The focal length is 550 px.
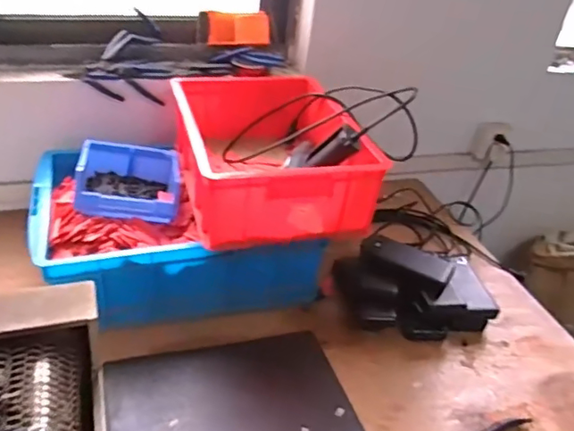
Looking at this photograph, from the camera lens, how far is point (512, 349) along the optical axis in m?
0.990

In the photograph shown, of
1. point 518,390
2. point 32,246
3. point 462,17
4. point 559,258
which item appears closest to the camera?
point 32,246

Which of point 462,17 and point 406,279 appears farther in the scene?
point 462,17

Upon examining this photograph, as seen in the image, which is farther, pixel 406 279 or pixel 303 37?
pixel 303 37

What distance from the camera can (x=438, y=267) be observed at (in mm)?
1007

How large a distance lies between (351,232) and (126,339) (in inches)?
16.03

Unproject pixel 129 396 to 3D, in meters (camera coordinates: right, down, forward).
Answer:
(-0.235, 0.267, 0.802)

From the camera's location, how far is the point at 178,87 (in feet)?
3.332

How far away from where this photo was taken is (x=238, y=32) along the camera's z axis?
45.29 inches

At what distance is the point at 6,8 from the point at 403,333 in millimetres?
962

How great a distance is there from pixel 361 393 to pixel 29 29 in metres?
0.931

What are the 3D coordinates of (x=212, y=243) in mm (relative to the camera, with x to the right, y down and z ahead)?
(-119, 43, 857)

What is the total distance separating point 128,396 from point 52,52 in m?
0.673

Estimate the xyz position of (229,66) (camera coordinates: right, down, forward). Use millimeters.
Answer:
(-122, -309, 1132)

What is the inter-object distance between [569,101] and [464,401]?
135.0 cm

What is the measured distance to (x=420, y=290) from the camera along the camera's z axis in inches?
38.57

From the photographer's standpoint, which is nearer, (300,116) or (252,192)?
(252,192)

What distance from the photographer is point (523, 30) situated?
127.4 centimetres

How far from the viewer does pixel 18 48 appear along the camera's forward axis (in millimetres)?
1026

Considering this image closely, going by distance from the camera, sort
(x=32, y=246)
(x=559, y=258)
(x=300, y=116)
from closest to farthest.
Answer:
(x=32, y=246)
(x=300, y=116)
(x=559, y=258)

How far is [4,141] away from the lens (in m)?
1.317

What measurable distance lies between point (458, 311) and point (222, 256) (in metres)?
0.418

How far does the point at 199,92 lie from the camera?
1.088 meters
